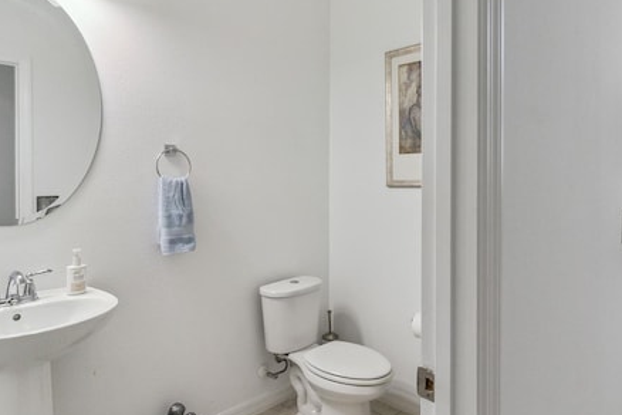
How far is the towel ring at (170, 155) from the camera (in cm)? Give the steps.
Endpoints: (154, 162), (191, 162)
True span ≈ 17.0 cm
Span in the image = 191 - 154 = 37 px
Focal length ≈ 440 px
Depth = focal length × true span / span in the image = 440 × 17.0 / 37 = 202.2 cm
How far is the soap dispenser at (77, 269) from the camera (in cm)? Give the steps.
Endpoints: (75, 248), (76, 294)
True span ≈ 17.5 cm
Span in the image = √((76 - 75)² + (294 - 248)²) = 46 px
Depth = focal length × true span / span in the image = 440 × 17.5 / 46 = 167.4 cm
